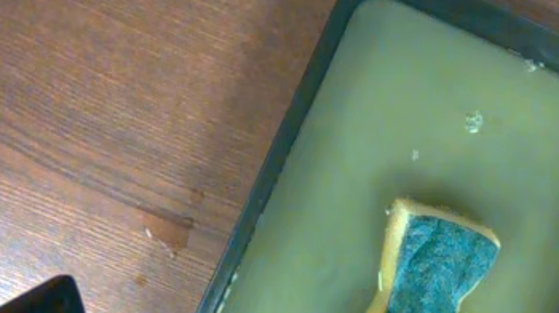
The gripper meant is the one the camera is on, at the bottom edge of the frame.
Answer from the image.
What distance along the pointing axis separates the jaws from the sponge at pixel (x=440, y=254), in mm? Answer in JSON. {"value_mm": 130}
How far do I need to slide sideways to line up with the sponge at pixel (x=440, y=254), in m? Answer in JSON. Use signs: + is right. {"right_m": 0.048}
